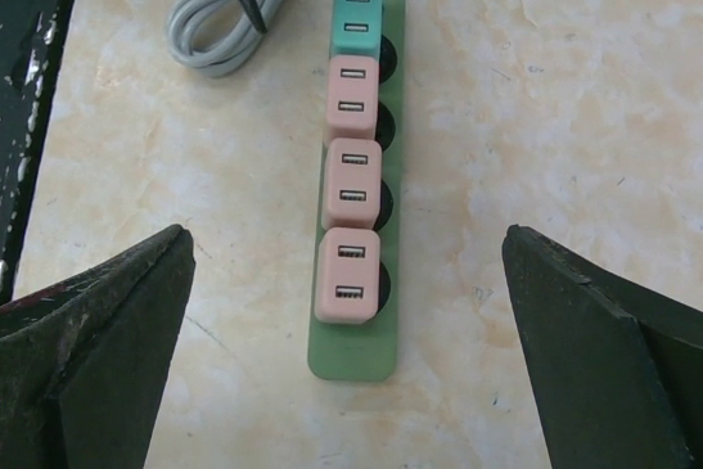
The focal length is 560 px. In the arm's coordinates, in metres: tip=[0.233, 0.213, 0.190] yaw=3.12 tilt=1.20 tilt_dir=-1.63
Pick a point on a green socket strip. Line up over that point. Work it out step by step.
Green socket strip: at (352, 350)
Where the gripper would land: (335, 286)
Gap right in the picture ~ 0.012 m
Gap up in the picture ~ -0.026 m
Picture right, in the arm's axes = (cos(yaw), sin(yaw)) = (cos(3.12), sin(3.12)) = (-1.000, 0.022)
Picture up, in the arm's axes = (-sin(yaw), cos(yaw)) = (-0.022, -1.000)
Move = gap right * picture right + gap up * picture up = 0.012 * (-1.000, 0.022) + (-0.026) * (-0.022, -1.000) = (-0.011, 0.026) m
Goal = tip + move = (0.233, 0.213) + (-0.011, 0.026) = (0.222, 0.239) m
Distance to move = sqrt((-0.011)**2 + 0.026**2) = 0.028 m
Lined up to begin with (within 0.02 m)? 0.028 >= 0.02, so no
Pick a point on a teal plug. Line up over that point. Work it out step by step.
Teal plug: at (356, 3)
Where the gripper would land: (335, 286)
Gap right in the picture ~ 0.009 m
Gap up in the picture ~ 0.146 m
Picture right, in the arm's axes = (cos(yaw), sin(yaw)) = (cos(3.12), sin(3.12)) = (-1.000, 0.022)
Picture up, in the arm's axes = (-sin(yaw), cos(yaw)) = (-0.022, -1.000)
Move = gap right * picture right + gap up * picture up = 0.009 * (-1.000, 0.022) + 0.146 * (-0.022, -1.000) = (-0.012, -0.146) m
Goal = tip + move = (0.233, 0.213) + (-0.012, -0.146) = (0.221, 0.067) m
Distance to move = sqrt((-0.012)**2 + (-0.146)**2) = 0.146 m
Lined up to begin with (within 0.02 m)? 0.146 >= 0.02, so no
